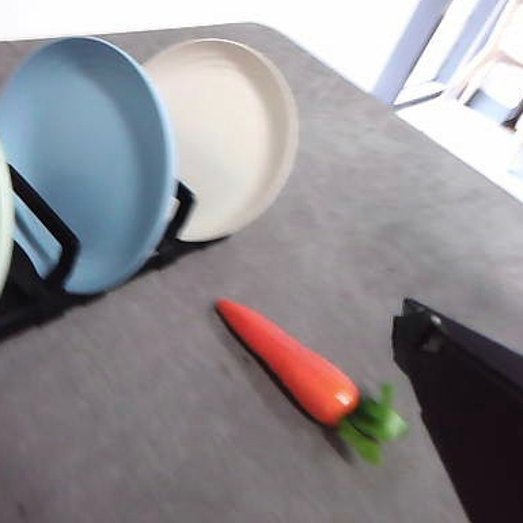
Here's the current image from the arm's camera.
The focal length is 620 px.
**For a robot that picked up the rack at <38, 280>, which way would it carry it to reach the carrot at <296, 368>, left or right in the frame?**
Right.

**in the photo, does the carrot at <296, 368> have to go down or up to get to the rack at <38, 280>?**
Up.

